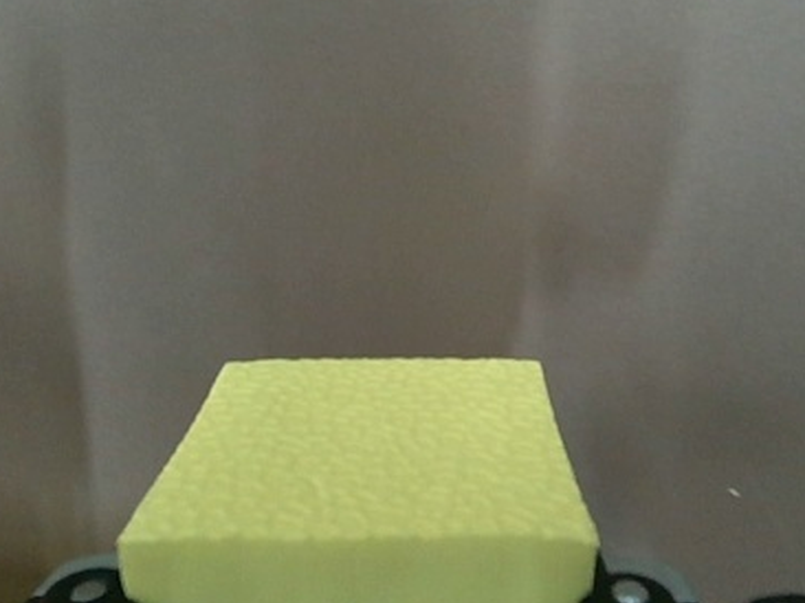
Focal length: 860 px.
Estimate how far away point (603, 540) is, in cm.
21.6
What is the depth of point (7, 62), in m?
0.198
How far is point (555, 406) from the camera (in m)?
0.207
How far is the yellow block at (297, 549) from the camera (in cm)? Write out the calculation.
Physical size: about 6.0 cm
Opposite edges: (119, 549), (594, 549)
Size in pixels = 594 - 119 = 475 px
Depth = focal length * physical size / size in pixels = 860 * 6.0 / 475 = 10.9 cm
